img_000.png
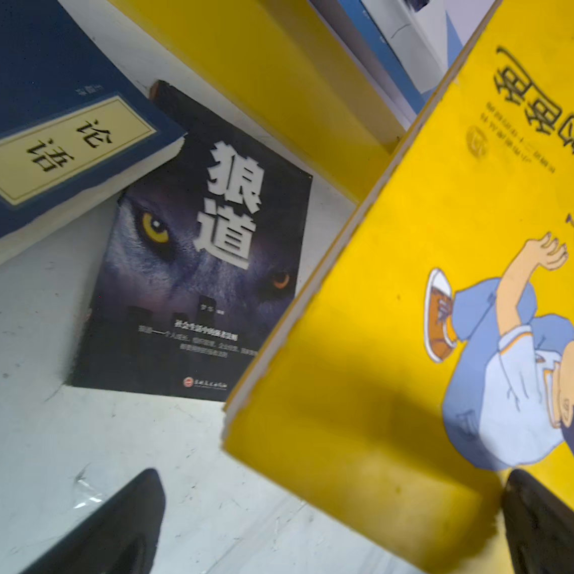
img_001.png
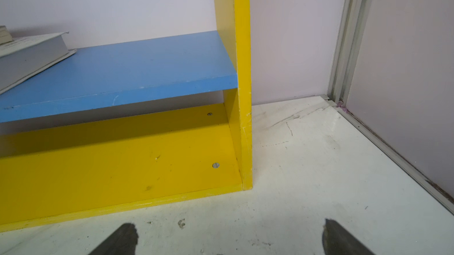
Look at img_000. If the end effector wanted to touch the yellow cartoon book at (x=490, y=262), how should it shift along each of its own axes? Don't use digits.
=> Two inches to the right, two inches up, one inch forward
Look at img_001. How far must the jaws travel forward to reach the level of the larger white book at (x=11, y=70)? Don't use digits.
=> Five inches
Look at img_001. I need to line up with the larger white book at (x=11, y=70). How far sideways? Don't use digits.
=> Eight inches to the left
